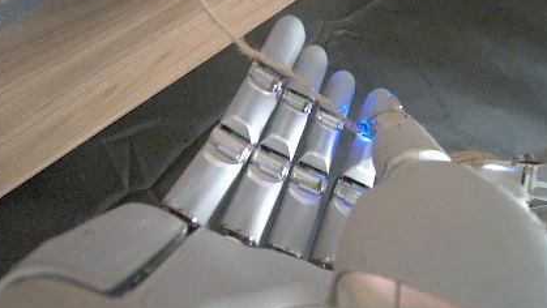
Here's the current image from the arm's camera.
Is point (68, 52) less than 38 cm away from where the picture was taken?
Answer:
yep
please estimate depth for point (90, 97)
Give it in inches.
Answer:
~15.0 in
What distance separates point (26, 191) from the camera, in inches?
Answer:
~18.5 in
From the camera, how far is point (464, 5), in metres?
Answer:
~0.579 m
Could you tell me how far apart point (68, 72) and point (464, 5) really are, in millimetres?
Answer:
~673 mm
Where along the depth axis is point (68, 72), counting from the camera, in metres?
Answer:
~0.319 m
